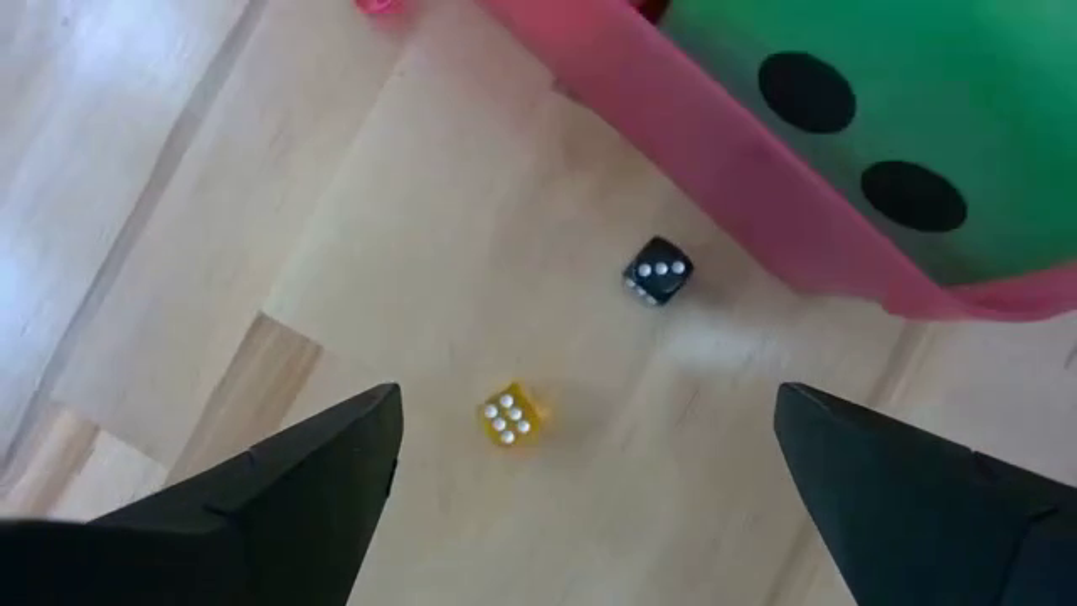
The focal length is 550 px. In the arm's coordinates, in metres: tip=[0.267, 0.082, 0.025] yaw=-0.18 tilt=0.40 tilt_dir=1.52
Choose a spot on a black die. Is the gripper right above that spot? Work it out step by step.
Black die: at (660, 268)
Where the gripper would land: (588, 384)
Offset right in the image ≈ 0.018 m
Offset up in the image ≈ 0.031 m
Image right, in the arm's axes = (cos(yaw), sin(yaw)) = (cos(-0.18), sin(-0.18)) = (0.984, -0.179)
Image up, in the arm's axes = (-sin(yaw), cos(yaw)) = (0.179, 0.984)
Move = offset right × image right + offset up × image up = 0.018 × (0.984, -0.179) + 0.031 × (0.179, 0.984) = (0.023, 0.027) m
Target = tip + move = (0.267, 0.082) + (0.023, 0.027) = (0.290, 0.109) m
Distance to move = √(0.023² + 0.027²) = 0.035 m
Lined up (within 0.02 m)? 0.035 ≥ 0.02, so no
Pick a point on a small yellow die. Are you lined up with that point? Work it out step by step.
Small yellow die: at (510, 414)
Where the gripper would land: (588, 384)
Offset right in the image ≈ -0.020 m
Offset up in the image ≈ -0.007 m
Image right, in the arm's axes = (cos(yaw), sin(yaw)) = (cos(-0.18), sin(-0.18)) = (0.984, -0.179)
Image up, in the arm's axes = (-sin(yaw), cos(yaw)) = (0.179, 0.984)
Move = offset right × image right + offset up × image up = -0.020 × (0.984, -0.179) + (-0.007) × (0.179, 0.984) = (-0.021, -0.003) m
Target = tip + move = (0.267, 0.082) + (-0.021, -0.003) = (0.246, 0.079) m
Distance to move = √((-0.021)² + (-0.003)²) = 0.021 m
Lined up (within 0.02 m)? 0.021 ≥ 0.02, so no
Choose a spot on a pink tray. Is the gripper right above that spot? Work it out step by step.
Pink tray: at (623, 68)
Where the gripper would land: (588, 384)
Offset right in the image ≈ 0.007 m
Offset up in the image ≈ 0.068 m
Image right, in the arm's axes = (cos(yaw), sin(yaw)) = (cos(-0.18), sin(-0.18)) = (0.984, -0.179)
Image up, in the arm's axes = (-sin(yaw), cos(yaw)) = (0.179, 0.984)
Move = offset right × image right + offset up × image up = 0.007 × (0.984, -0.179) + 0.068 × (0.179, 0.984) = (0.019, 0.066) m
Target = tip + move = (0.267, 0.082) + (0.019, 0.066) = (0.286, 0.148) m
Distance to move = √(0.019² + 0.066²) = 0.069 m
Lined up (within 0.02 m)? 0.069 ≥ 0.02, so no
